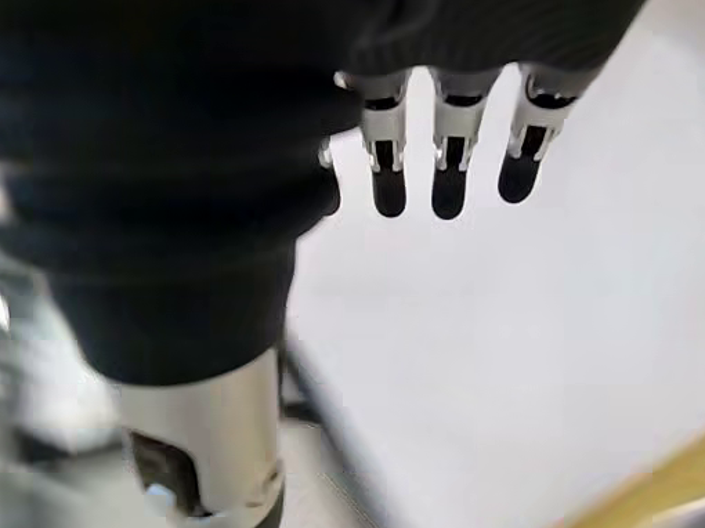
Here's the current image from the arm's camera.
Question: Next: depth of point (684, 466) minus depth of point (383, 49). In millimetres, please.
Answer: Around 230 mm

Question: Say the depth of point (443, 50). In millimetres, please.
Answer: Around 68 mm

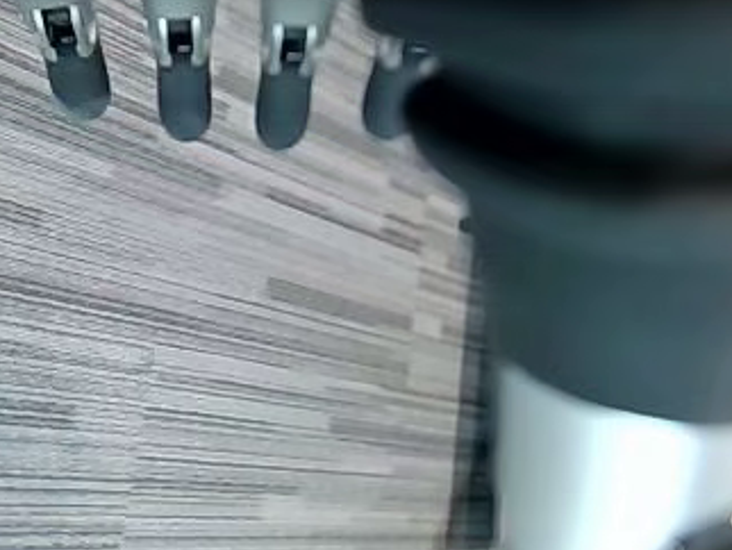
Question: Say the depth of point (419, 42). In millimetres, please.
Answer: Around 75 mm

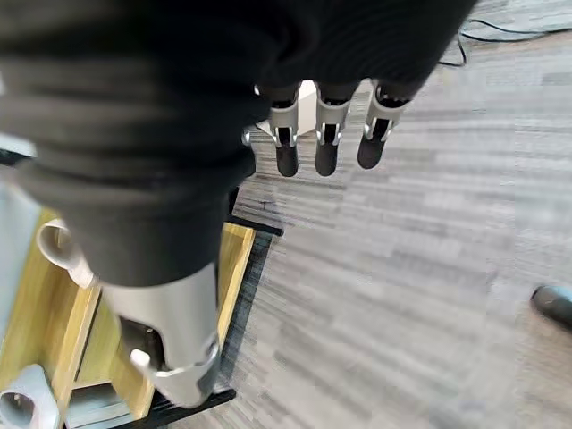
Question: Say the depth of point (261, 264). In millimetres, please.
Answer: Around 903 mm

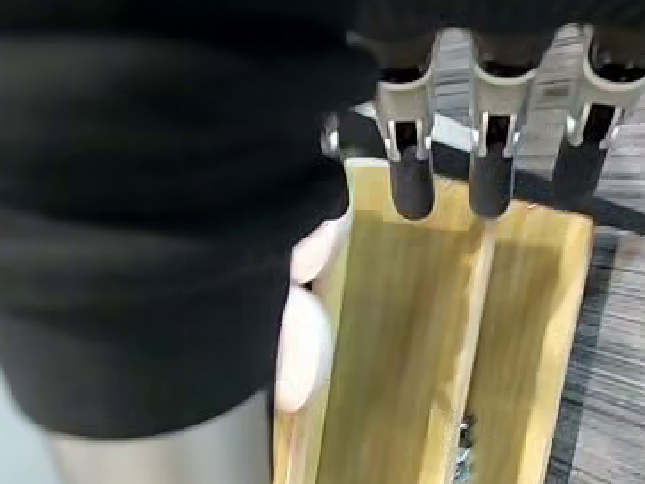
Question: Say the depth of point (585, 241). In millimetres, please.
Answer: Around 622 mm

